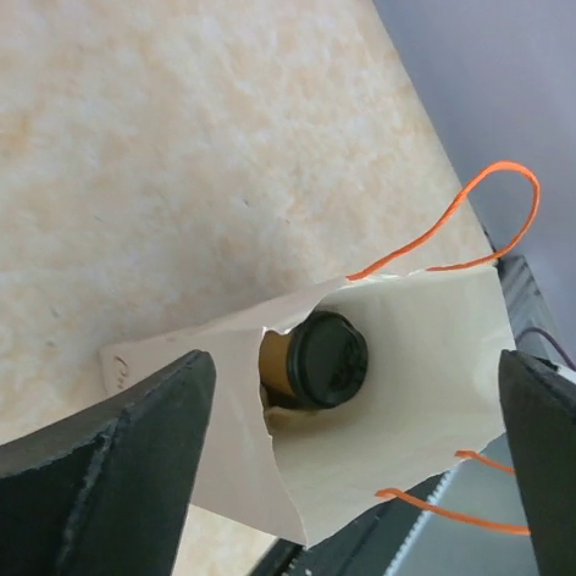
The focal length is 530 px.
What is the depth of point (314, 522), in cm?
26.5
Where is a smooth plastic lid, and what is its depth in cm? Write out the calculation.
Pixel: (328, 345)
Opposite edges: (327, 311), (327, 408)
Size in pixels = 408 - 311 = 97 px
Actual size ≈ 8.5 cm
Depth = focal length * actual size / size in pixels = 530 * 8.5 / 97 = 46.4 cm
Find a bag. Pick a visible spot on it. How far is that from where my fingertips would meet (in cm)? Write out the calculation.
Where the fingertips would meet: pixel (354, 360), depth ≈ 14.9 cm
Bag: pixel (369, 438), depth ≈ 41.7 cm
Ahead = object depth - fingertip depth = 41.7 - 14.9 = 26.8 cm
Right of the fingertips ≈ 1.2 cm
Down from the fingertips ≈ 9.7 cm
Distance = sqrt(ahead^2 + right^2 + down^2) = sqrt(26.8^2 + 1.2^2 + 9.7^2) = 28.5 cm
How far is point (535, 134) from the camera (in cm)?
81.3
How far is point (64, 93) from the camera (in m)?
0.461
